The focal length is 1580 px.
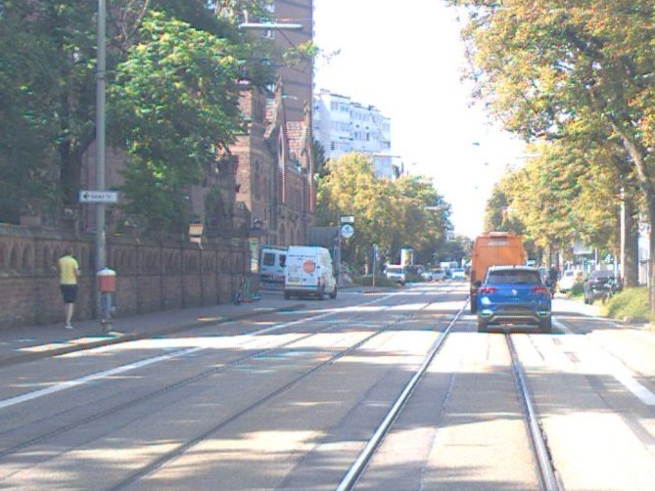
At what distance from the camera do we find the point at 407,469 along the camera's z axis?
11.9 meters

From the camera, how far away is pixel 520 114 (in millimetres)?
52324

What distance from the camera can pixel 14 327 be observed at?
36096 millimetres

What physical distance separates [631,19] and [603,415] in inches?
796

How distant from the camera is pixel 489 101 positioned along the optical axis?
53.2 meters

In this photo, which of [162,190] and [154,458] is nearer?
[154,458]

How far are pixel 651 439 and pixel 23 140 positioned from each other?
104 feet

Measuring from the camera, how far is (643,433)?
560 inches

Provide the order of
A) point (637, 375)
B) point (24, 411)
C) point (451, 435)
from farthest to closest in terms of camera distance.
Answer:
point (637, 375)
point (24, 411)
point (451, 435)

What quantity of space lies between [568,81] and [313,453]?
41188 millimetres

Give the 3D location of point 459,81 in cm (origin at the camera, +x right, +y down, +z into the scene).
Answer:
(492, -583, 5890)

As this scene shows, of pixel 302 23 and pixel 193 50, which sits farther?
pixel 193 50

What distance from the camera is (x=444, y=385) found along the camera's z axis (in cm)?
2014

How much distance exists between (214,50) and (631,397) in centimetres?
3168

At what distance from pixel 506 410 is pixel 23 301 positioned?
877 inches

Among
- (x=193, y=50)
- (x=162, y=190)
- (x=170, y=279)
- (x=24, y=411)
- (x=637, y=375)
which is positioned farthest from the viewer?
(x=162, y=190)

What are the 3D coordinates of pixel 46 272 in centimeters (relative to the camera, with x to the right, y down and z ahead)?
(-659, 61, 3873)

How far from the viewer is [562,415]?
1593 cm

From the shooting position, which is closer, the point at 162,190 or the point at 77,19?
the point at 77,19

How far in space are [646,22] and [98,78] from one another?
77.6 ft

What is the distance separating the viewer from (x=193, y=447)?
530 inches

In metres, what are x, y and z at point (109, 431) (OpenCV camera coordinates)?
(-1.98, 1.63, 14.85)

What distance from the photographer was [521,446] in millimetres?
13207
